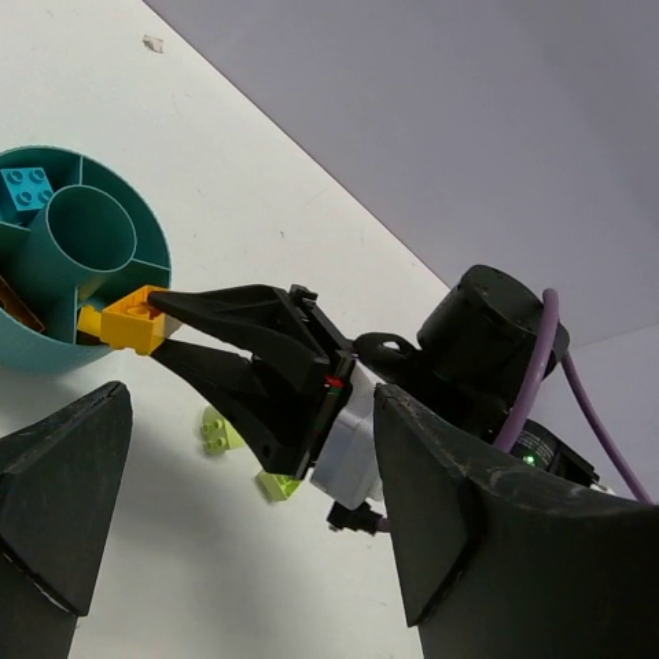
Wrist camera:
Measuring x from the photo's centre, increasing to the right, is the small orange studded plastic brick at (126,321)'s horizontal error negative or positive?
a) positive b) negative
b)
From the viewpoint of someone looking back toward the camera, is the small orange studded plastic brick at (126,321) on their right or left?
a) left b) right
b)
